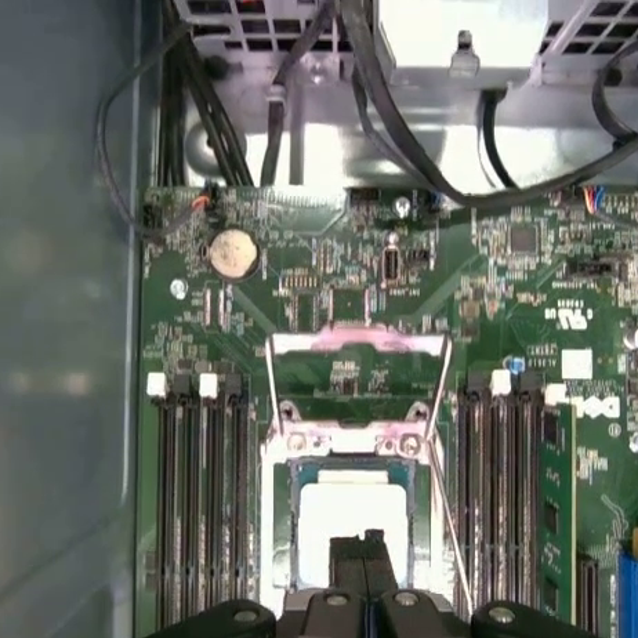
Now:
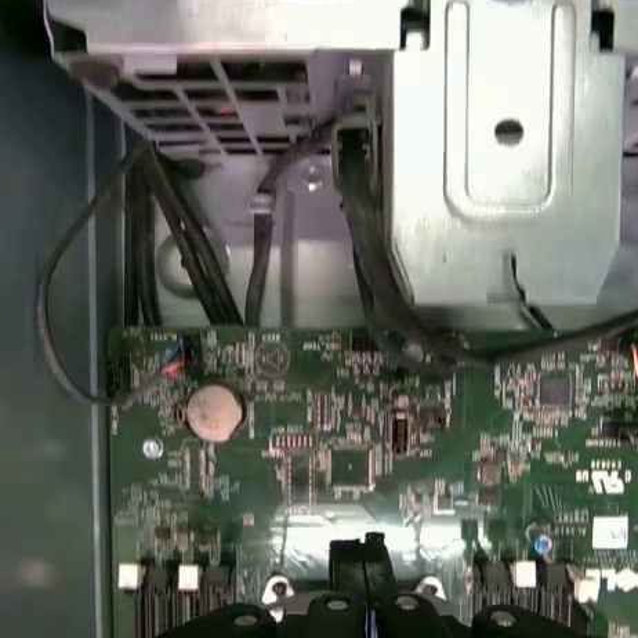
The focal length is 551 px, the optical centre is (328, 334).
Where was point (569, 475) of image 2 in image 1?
[539, 313]
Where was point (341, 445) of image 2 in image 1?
[341, 285]
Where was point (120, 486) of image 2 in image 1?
[149, 323]
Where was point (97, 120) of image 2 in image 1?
[144, 19]
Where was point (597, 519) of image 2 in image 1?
[565, 352]
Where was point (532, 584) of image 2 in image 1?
[507, 392]
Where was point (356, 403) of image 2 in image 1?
[354, 249]
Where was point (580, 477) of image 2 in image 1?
[548, 314]
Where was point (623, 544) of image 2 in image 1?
[588, 375]
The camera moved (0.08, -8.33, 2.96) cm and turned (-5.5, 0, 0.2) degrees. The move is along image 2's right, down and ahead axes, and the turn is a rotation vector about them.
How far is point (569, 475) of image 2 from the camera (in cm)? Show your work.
In image 1: (539, 313)
Lens distortion: small
Corrected for the turn = (539, 313) rotated by (5.5, 0, -0.2) degrees = (541, 259)
Shift in y = 259 − 475 = -216 px
Pixels from centre = 259 − 334 = -75 px
Depth = (focal length × move down − pixels from centre × move ahead) ÷ shift = (551 × (-8.33) − (-75) × 2.96) ÷ (-216) = (-4589.83 − (-222)) ÷ (-216) = -4367.83 ÷ (-216) = 20.2 cm
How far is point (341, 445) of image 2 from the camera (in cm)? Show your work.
In image 1: (341, 285)
Lens distortion: small
Corrected for the turn = (341, 285) rotated by (5.5, 0, -0.2) degrees = (341, 231)
Shift in y = 231 − 445 = -214 px
Pixels from centre = 231 − 334 = -103 px
Depth = (focal length × move down − pixels from centre × move ahead) ÷ shift = (551 × (-8.33) − (-103) × 2.96) ÷ (-214) = (-4589.83 − (-304.88)) ÷ (-214) = -4284.95 ÷ (-214) = 20.0 cm
